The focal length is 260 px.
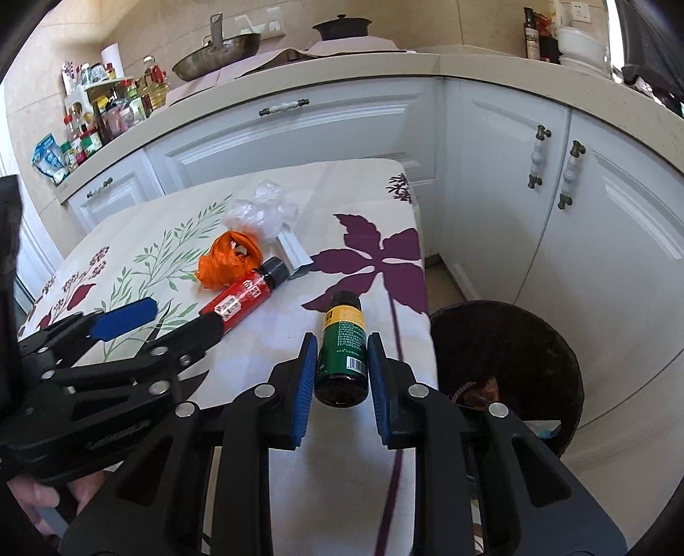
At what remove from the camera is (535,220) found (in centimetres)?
39.6

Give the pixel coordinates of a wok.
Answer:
(218, 54)

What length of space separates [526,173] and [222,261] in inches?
20.07

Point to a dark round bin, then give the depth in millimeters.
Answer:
[505,364], 369 millimeters

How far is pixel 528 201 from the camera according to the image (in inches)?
15.77

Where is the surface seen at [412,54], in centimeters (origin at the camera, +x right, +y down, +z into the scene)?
(16.5, -52.7, 44.5)

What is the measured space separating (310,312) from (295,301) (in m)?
0.016

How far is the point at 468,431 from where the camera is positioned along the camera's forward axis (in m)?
0.061

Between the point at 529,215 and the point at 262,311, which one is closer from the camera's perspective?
the point at 262,311

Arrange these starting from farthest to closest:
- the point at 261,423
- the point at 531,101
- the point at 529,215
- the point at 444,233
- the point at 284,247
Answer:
the point at 444,233
the point at 529,215
the point at 531,101
the point at 284,247
the point at 261,423

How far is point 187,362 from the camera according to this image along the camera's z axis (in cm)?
9.7

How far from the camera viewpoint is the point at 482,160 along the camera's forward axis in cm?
51.0

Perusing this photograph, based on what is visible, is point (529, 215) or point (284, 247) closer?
point (284, 247)

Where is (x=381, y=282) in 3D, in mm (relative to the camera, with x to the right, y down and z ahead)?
(27, 5, 181)

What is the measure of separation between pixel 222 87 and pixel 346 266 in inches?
21.68

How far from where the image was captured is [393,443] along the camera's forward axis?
0.213 ft

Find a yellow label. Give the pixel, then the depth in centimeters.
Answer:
[344,315], 13.1 centimeters

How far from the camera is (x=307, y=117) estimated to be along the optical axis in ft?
1.796

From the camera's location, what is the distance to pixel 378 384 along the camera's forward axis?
0.086m

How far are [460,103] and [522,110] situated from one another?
0.218m
